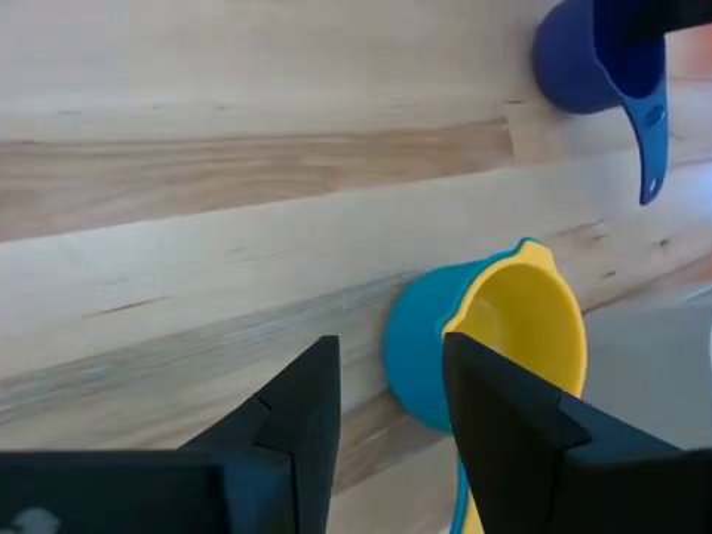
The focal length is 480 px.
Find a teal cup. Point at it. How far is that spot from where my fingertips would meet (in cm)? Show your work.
Where the fingertips would meet: pixel (391, 355), depth ≈ 11.0 cm
Teal cup: pixel (416, 364), depth ≈ 20.5 cm
Ahead = object depth − fingertip depth = 20.5 − 11.0 = 9.5 cm
Right of the fingertips ≈ 1.9 cm
Down from the fingertips ≈ 2.0 cm
Straight-line distance = √(ahead² + right² + down²) = √(9.5² + 1.9² + 2.0²) = 9.9 cm
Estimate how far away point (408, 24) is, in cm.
24.9
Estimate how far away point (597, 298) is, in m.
0.32
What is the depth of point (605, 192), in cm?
33.1
